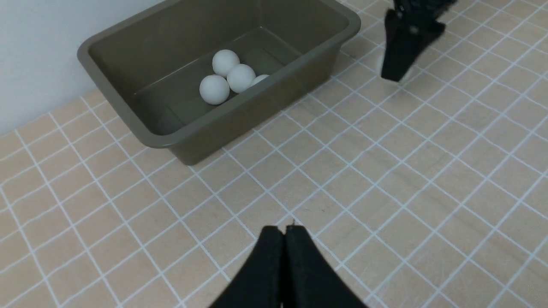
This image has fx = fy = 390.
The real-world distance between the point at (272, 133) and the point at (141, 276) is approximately 23 centimeters.
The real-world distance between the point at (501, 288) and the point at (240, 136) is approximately 33 centimeters.
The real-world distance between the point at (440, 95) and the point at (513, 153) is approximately 12 centimeters.
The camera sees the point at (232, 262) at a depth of 40 centimeters.
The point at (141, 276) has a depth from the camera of 40 centimeters.
